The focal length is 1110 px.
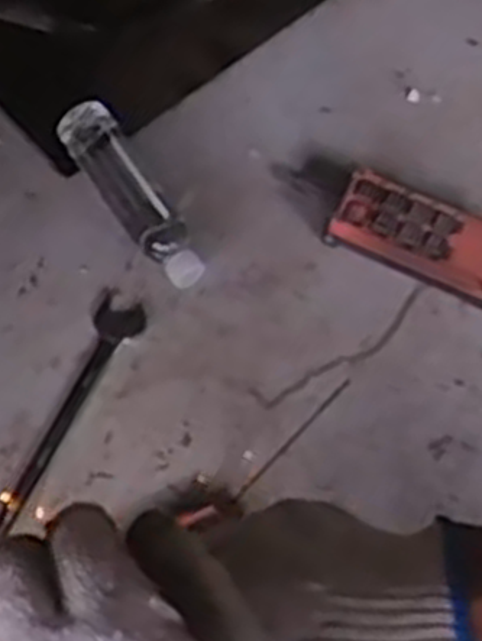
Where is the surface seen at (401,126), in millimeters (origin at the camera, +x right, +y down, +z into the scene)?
(167, -202, 1164)

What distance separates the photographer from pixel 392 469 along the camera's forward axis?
1.00 meters

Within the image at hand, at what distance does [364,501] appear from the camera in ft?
3.27

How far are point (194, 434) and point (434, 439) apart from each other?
0.693 feet

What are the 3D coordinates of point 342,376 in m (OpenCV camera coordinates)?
(0.090, 0.049, 1.030)

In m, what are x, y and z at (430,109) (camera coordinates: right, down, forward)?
(0.200, -0.224, 1.181)

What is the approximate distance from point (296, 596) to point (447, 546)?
66 millimetres

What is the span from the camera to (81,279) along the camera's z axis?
1057mm

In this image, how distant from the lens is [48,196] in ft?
3.60

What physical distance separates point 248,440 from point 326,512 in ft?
1.77

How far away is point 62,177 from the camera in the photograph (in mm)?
1095

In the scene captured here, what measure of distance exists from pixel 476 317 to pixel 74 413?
377 mm

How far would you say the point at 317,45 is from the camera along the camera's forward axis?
1204mm

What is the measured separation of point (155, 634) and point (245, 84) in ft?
3.00

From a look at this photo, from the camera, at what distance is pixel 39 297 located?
105.2cm

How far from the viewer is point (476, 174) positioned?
1134 millimetres

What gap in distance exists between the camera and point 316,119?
3.816ft
